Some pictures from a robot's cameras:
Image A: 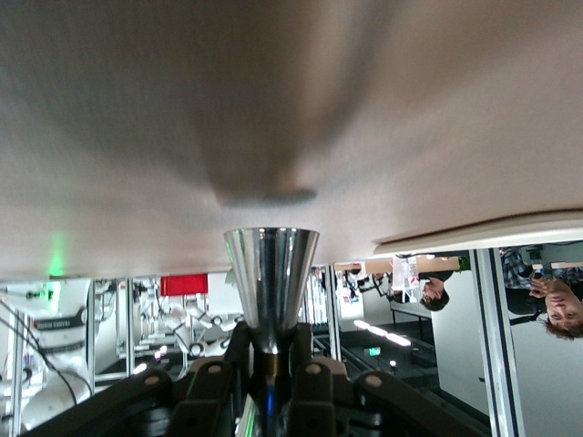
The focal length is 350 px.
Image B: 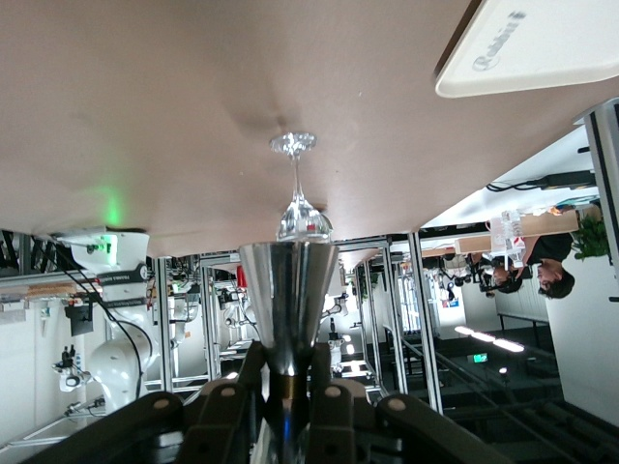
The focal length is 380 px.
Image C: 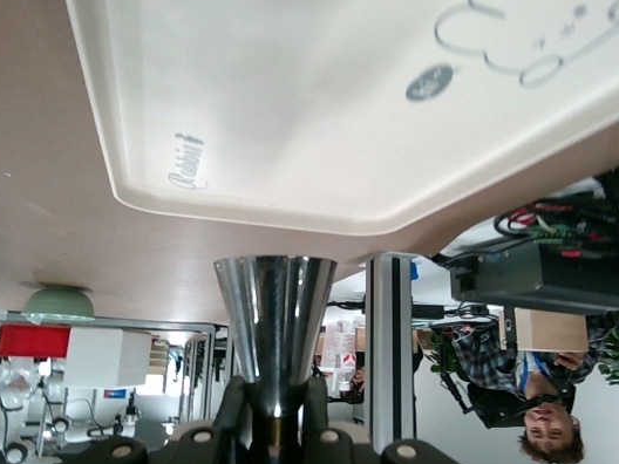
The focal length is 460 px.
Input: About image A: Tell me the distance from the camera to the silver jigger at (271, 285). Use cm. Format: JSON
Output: {"estimate_cm": 12.9}
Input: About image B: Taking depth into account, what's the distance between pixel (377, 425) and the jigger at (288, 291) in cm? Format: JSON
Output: {"estimate_cm": 5.0}
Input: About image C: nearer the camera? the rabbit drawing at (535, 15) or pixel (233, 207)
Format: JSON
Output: {"estimate": "rabbit drawing at (535, 15)"}
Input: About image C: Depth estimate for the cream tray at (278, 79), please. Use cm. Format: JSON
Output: {"estimate_cm": 20.2}
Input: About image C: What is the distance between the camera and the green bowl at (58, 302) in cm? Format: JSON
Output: {"estimate_cm": 86.0}
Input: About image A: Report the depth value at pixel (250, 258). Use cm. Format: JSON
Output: {"estimate_cm": 12.8}
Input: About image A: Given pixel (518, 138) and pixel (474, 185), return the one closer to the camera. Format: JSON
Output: {"estimate": "pixel (518, 138)"}
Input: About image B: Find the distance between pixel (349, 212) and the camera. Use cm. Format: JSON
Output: {"estimate_cm": 111.7}
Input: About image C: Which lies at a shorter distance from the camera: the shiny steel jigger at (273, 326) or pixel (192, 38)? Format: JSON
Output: {"estimate": "shiny steel jigger at (273, 326)"}
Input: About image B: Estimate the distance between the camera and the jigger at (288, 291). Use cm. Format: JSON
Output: {"estimate_cm": 13.0}
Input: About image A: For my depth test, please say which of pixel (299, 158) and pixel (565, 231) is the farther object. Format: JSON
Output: {"estimate": "pixel (565, 231)"}
